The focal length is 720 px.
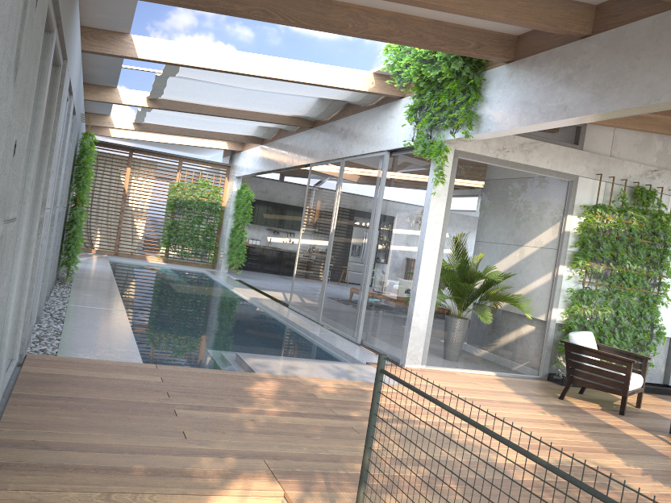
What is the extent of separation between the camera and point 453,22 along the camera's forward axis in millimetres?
6895

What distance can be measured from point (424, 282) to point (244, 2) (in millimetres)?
3862

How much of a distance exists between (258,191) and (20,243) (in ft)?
61.6

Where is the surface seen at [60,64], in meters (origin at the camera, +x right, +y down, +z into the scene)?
(-2.15, -1.46, 5.61)

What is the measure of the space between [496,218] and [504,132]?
177 cm

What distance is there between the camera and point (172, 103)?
12.8 m

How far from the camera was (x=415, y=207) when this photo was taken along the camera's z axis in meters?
9.04

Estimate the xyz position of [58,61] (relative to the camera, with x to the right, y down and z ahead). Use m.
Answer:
(-2.12, -1.46, 5.49)

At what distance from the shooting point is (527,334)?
908 cm

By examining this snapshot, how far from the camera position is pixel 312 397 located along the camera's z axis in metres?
6.12

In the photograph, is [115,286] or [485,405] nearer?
[485,405]

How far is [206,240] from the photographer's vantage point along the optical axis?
68.8 ft

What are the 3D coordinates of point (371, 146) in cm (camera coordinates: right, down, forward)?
(53, -155, 1052)

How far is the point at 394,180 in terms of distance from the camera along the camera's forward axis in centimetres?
979

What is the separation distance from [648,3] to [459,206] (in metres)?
3.58

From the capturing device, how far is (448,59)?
755 centimetres

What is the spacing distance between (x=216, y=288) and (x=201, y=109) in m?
4.47

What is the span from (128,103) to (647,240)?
868 cm

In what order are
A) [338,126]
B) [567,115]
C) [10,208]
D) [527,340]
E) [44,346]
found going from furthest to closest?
[338,126], [527,340], [44,346], [567,115], [10,208]

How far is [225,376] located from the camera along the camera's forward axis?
6422 mm

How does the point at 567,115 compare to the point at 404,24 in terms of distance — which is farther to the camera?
the point at 404,24

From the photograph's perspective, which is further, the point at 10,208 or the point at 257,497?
the point at 257,497

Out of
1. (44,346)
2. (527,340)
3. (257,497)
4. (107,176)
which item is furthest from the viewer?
(107,176)
